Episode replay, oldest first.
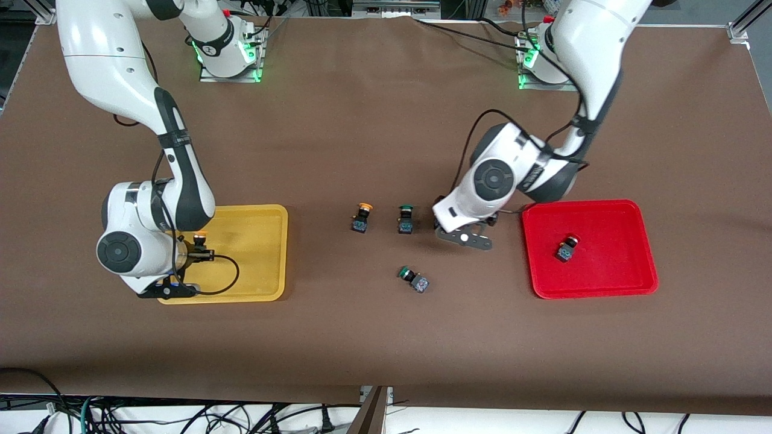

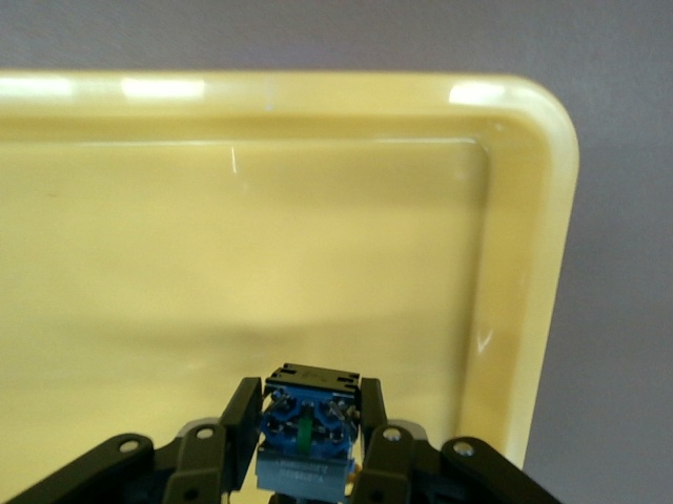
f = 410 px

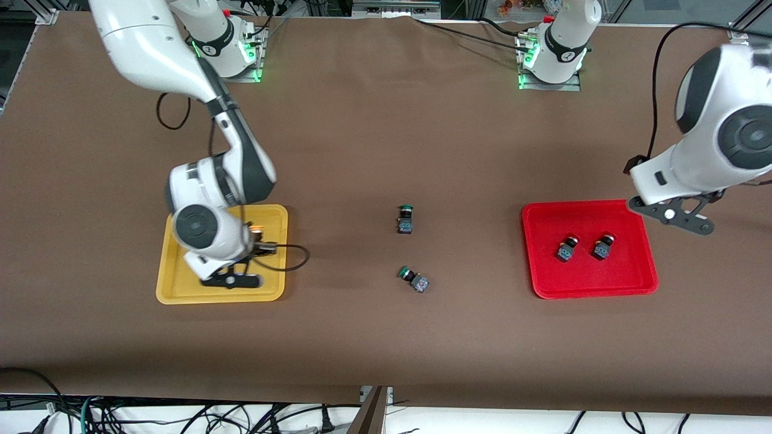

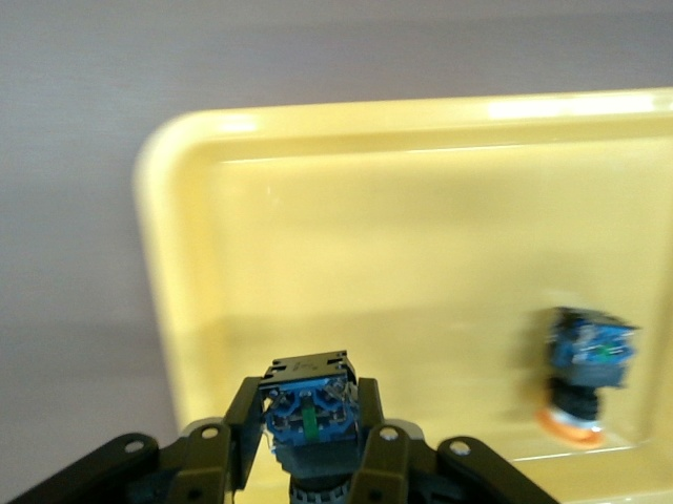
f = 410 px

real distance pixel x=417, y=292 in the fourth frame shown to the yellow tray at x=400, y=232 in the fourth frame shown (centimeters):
3.9
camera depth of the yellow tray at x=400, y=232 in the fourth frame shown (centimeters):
23.6
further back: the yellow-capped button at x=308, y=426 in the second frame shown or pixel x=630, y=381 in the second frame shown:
pixel x=630, y=381 in the second frame shown
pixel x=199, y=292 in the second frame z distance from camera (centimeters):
19.1
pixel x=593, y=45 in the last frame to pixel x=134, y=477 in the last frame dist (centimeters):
28.0
